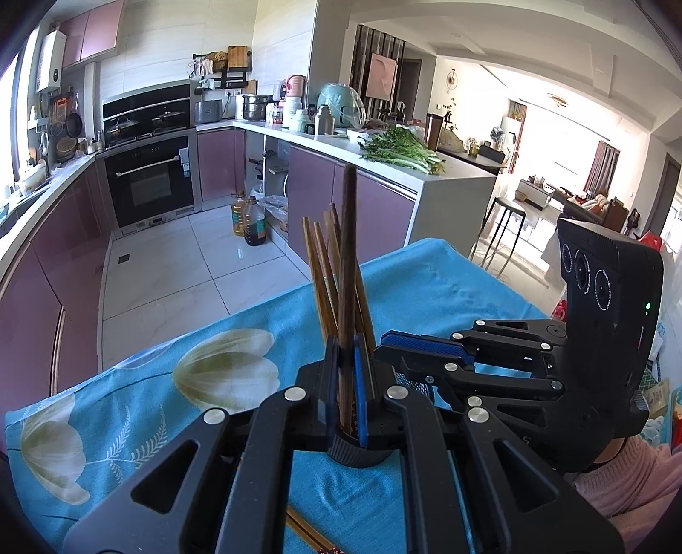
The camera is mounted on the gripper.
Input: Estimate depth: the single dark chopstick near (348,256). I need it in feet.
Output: ~0.4 ft.
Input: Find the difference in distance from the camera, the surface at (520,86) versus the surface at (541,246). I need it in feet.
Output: ~1.5 ft.
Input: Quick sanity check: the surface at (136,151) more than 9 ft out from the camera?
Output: No.
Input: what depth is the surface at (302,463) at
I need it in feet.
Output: ~0.7 ft.
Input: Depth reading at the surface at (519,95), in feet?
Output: ~12.1 ft.
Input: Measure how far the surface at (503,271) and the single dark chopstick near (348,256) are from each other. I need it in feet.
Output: ~8.4 ft.
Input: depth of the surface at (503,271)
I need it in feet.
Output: ~7.1 ft.
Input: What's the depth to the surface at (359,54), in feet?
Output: ~8.0 ft.
